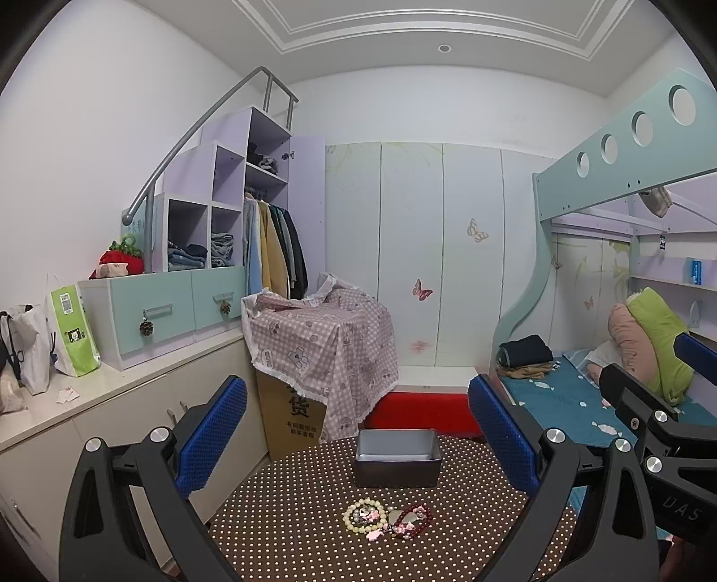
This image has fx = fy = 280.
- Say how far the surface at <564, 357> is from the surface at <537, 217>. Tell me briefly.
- Just about 0.97 meters.
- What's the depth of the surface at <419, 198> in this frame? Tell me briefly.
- Its depth is about 1.65 meters.
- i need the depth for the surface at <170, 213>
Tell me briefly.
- Somewhere near 0.98 meters.
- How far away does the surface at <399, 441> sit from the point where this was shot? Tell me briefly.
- Roughly 0.48 meters from the viewpoint.
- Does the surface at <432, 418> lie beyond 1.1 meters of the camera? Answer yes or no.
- yes
